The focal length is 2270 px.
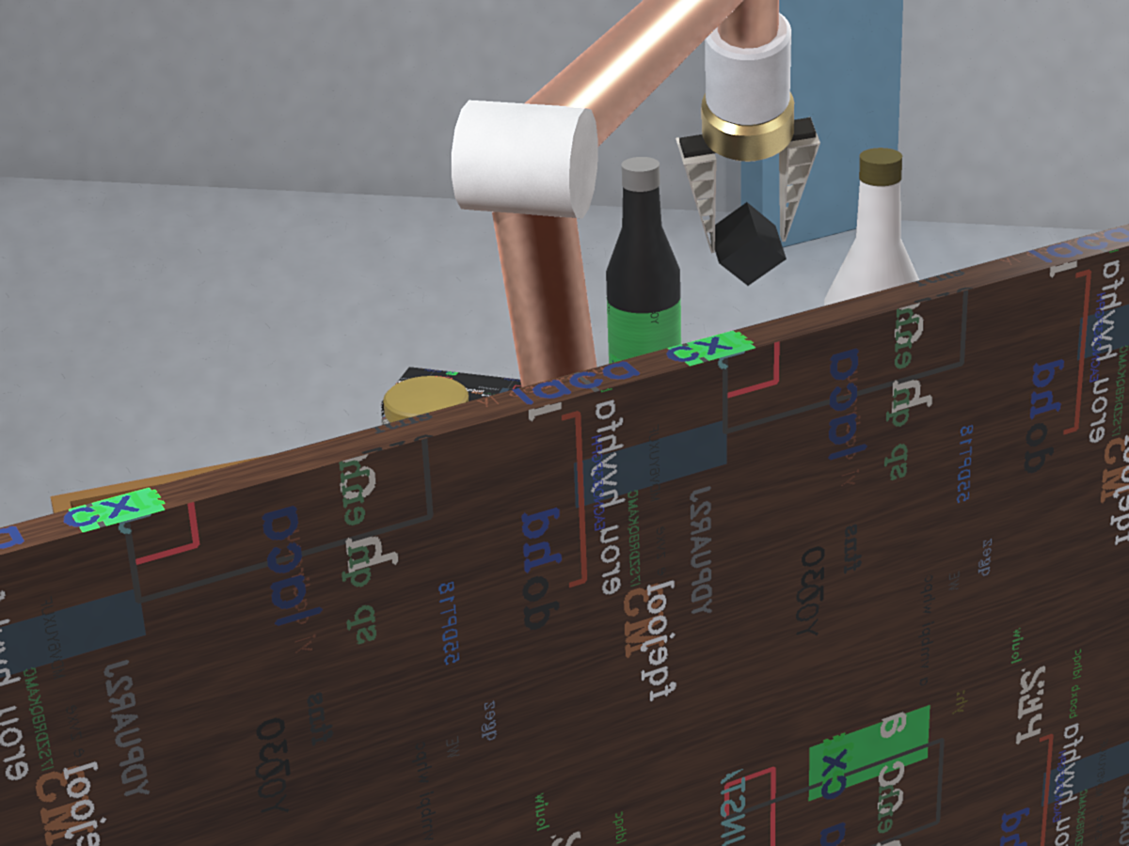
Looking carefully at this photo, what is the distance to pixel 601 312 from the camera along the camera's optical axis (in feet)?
12.572

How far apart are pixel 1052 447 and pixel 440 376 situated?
788 millimetres

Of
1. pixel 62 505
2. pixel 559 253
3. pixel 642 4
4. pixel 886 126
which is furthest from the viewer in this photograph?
pixel 886 126

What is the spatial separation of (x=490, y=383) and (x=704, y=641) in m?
0.769

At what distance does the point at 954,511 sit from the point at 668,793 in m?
0.195

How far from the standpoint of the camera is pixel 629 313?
181.6 cm

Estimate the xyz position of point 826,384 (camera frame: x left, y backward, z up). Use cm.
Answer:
(-11.9, -103.1, 1.7)

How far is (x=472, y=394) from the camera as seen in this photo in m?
1.797

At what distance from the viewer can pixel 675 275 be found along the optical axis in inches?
71.44

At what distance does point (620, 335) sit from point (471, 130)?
68.3 cm

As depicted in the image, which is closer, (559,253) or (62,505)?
(559,253)

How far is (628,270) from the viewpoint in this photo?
180.3 centimetres

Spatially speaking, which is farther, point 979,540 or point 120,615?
point 979,540

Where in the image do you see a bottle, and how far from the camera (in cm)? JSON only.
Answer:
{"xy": [642, 271], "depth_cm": 180.1}

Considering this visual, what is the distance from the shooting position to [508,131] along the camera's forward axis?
1155 mm

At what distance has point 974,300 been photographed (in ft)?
3.447

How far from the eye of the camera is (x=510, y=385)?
5.927 feet

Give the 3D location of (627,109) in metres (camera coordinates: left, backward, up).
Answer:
(-0.035, -1.274, 0.176)
